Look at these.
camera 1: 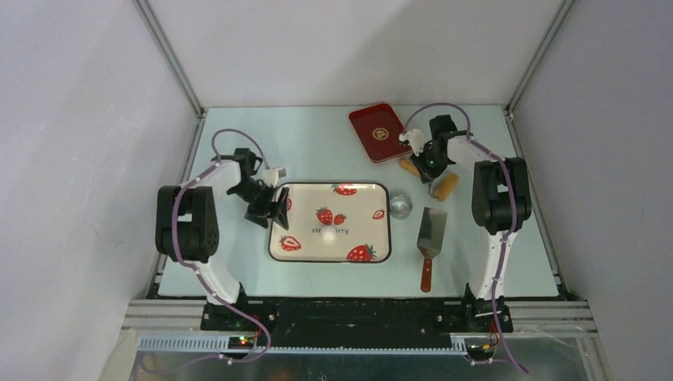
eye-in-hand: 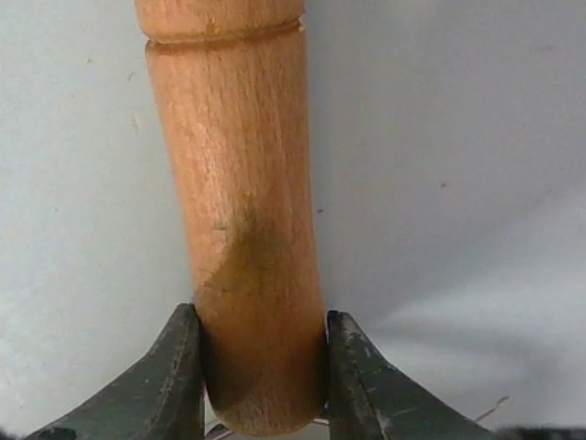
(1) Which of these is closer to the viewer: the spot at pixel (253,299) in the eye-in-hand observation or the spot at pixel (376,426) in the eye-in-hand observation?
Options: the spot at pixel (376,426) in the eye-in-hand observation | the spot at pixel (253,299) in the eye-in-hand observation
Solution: the spot at pixel (376,426) in the eye-in-hand observation
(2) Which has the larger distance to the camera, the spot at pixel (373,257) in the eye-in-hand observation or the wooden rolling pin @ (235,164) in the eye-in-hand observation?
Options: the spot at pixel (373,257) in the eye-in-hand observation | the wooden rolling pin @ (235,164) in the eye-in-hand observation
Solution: the spot at pixel (373,257) in the eye-in-hand observation
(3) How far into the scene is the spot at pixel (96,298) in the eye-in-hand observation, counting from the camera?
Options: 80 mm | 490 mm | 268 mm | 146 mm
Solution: 146 mm
